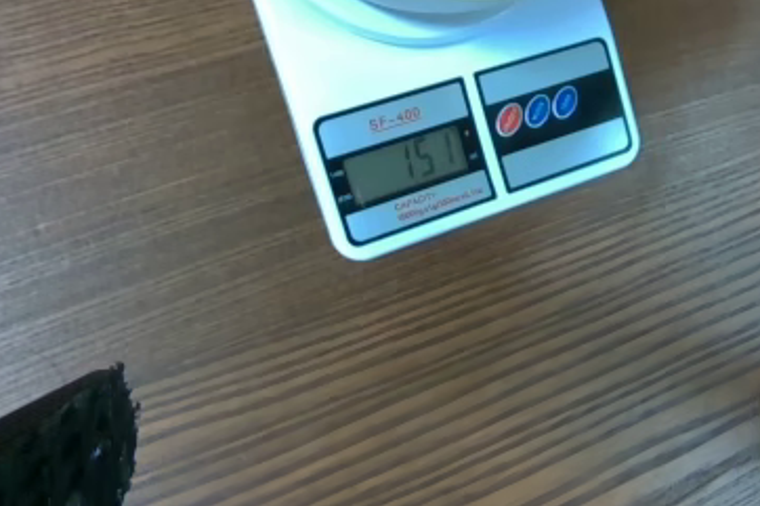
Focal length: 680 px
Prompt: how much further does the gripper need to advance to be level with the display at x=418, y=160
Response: Something like 8 in.

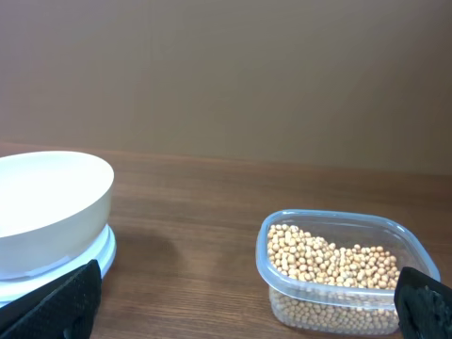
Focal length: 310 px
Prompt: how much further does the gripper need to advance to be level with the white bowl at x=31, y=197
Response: Something like 10 in.

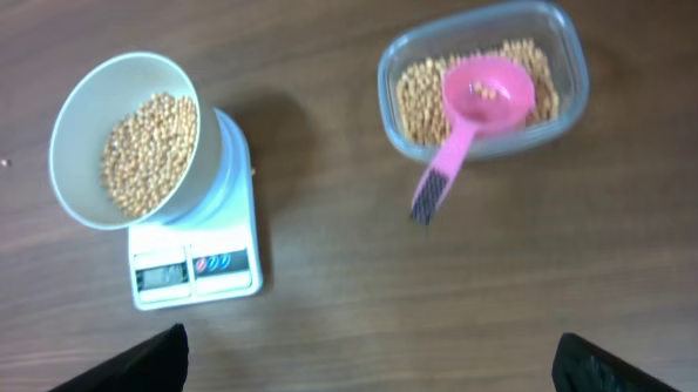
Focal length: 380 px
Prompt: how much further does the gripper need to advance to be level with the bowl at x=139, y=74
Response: Something like 13 in.

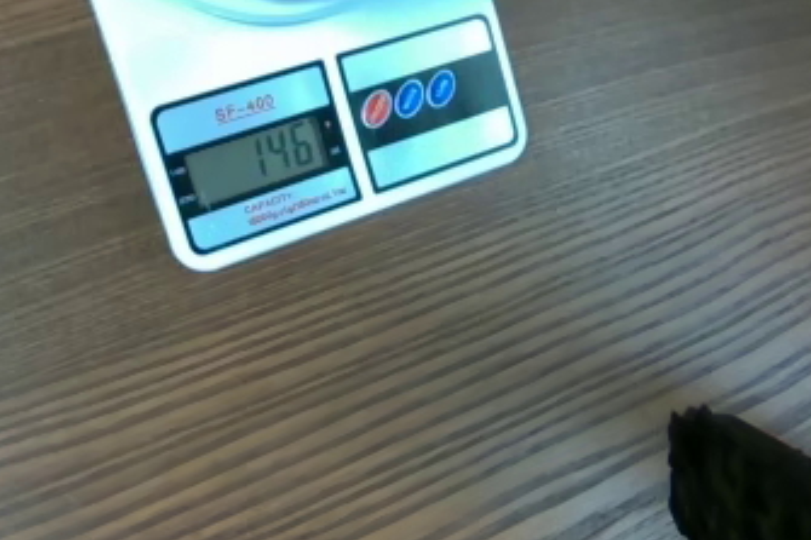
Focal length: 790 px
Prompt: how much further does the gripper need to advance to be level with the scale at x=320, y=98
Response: Something like 8 in.

